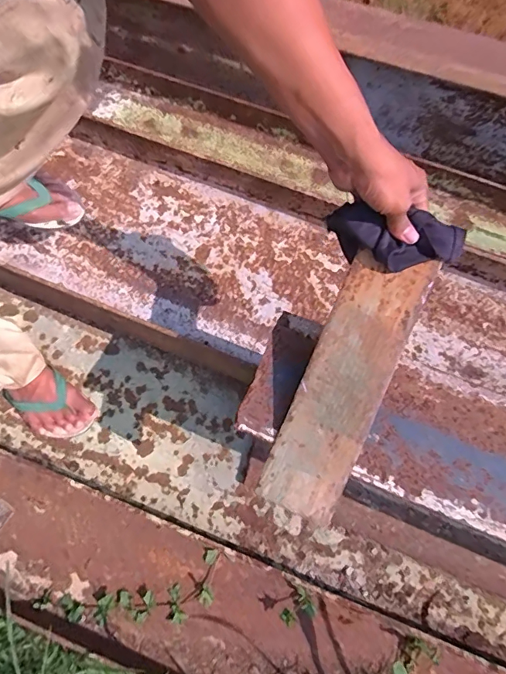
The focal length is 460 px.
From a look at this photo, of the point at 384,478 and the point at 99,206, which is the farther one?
the point at 99,206

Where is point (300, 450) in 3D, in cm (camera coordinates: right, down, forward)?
(5.4, 12.9, 52.1)

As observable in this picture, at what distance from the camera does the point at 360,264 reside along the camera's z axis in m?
0.521

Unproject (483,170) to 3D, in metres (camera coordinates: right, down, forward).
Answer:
(0.575, -0.416, 1.146)

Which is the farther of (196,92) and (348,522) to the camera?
(196,92)

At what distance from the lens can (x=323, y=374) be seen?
0.524 meters

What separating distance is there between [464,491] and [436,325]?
15.40 inches

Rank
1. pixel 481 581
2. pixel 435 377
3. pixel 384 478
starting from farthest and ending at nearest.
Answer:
pixel 481 581 > pixel 435 377 > pixel 384 478

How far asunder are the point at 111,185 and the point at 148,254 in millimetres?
173

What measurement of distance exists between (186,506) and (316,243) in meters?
0.548

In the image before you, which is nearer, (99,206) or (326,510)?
(326,510)

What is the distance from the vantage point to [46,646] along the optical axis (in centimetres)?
86.1

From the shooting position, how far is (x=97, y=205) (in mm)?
921

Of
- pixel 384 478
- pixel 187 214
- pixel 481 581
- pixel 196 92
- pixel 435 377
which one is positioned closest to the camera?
pixel 384 478

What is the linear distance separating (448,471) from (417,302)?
19.6 cm

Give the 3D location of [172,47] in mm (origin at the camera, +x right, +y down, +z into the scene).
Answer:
(-217, -776, 1230)

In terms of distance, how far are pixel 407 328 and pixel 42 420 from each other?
67.3cm

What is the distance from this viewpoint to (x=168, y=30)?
115.8 cm

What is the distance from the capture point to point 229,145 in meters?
1.213

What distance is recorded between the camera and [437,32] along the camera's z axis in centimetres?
95.9

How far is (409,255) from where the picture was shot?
507mm

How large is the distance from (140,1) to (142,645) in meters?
1.441

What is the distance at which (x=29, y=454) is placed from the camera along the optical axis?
84.0 centimetres
